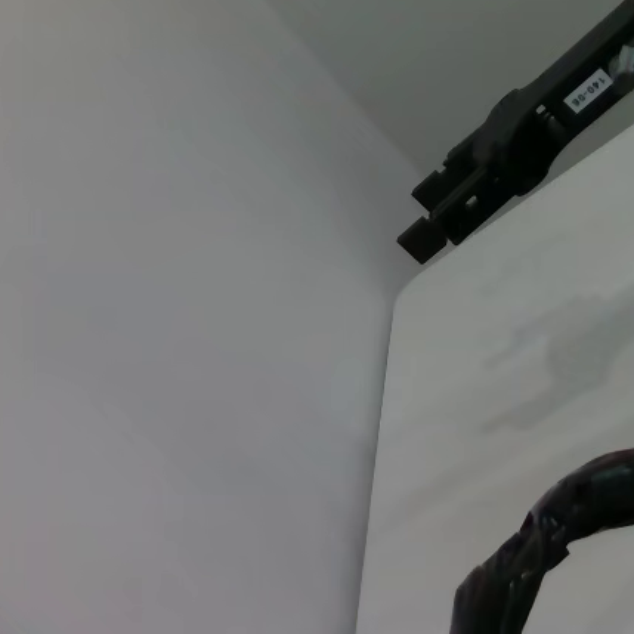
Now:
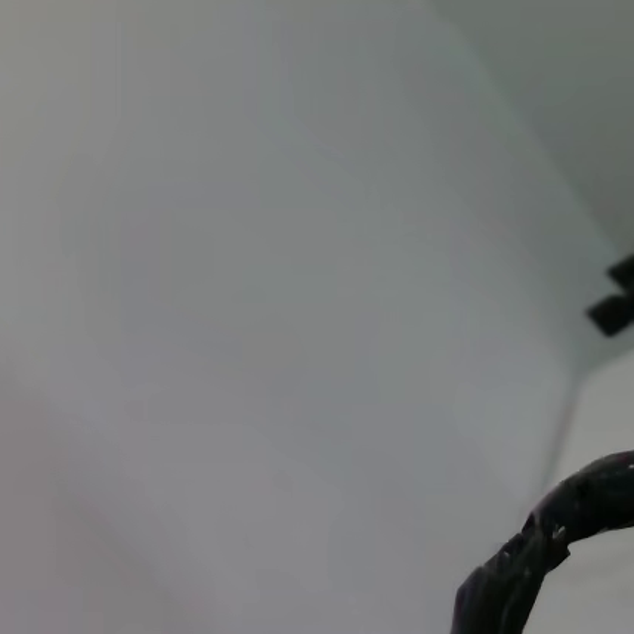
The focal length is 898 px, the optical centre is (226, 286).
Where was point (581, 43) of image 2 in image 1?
out of view
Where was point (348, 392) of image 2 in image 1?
[176, 362]
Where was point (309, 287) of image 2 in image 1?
[117, 258]
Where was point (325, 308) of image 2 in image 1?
[138, 277]
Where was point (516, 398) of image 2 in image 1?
[342, 330]
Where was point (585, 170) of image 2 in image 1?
[373, 90]
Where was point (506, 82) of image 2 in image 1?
[283, 9]
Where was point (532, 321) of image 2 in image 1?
[346, 249]
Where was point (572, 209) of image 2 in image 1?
[366, 130]
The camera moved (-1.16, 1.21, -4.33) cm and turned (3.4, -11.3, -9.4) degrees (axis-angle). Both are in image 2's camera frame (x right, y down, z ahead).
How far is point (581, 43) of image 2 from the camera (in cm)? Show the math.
Same point in image 1: out of view, so can't triangulate
Depth by eye ~ 82.9 cm
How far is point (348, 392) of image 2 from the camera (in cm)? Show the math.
Same point in image 1: (176, 362)
Lens distortion: small
With the camera's turn undone = (176, 362) rotated by (-3.4, 11.3, 9.4) degrees = (337, 422)
Shift in y = 422 - 392 = 30 px
Pixels from centre = 422 - 286 = 136 px
Depth = (focal length * move down - pixels from centre * move ahead) / shift = (898 * 1.21 - 136 * (-4.33)) / 30 = (1086.58 - (-588.88)) / 30 = 1675.46 / 30 = 55.8 cm
